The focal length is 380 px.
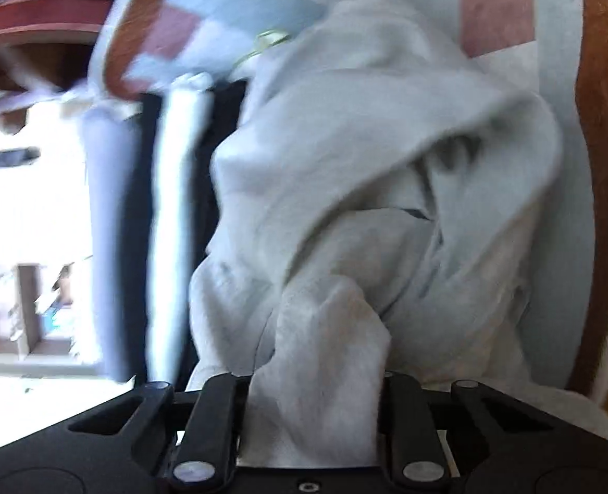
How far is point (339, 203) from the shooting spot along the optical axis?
116mm

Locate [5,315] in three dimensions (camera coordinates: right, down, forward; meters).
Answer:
(-1.577, 0.328, 1.597)

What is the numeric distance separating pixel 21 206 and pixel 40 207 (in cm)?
10.6

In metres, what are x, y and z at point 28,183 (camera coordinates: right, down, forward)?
(-1.254, -0.312, 1.444)

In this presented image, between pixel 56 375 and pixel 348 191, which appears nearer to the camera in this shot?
pixel 348 191

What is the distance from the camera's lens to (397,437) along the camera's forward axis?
0.065 m

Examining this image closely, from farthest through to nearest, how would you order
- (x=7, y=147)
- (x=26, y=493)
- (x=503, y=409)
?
1. (x=7, y=147)
2. (x=503, y=409)
3. (x=26, y=493)

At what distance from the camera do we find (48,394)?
5.328ft

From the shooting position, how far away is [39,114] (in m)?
1.416

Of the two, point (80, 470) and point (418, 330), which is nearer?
point (80, 470)

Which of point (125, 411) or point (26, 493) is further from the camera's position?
point (125, 411)

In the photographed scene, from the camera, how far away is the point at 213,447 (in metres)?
0.062

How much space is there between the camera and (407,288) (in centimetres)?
11.5

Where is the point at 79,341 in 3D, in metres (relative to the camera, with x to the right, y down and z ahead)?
(-1.065, 0.429, 1.590)

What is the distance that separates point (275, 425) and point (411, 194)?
0.078m

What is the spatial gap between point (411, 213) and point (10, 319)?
86.78 inches

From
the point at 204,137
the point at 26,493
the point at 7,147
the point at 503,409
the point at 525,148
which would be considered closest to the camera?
the point at 26,493

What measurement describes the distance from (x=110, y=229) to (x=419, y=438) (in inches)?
13.05

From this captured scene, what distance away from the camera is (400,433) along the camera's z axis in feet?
0.217

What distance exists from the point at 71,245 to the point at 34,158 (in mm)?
446

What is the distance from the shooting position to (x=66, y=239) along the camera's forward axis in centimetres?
153.5

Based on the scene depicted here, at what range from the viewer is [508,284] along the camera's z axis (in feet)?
0.368

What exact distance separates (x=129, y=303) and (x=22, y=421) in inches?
80.28
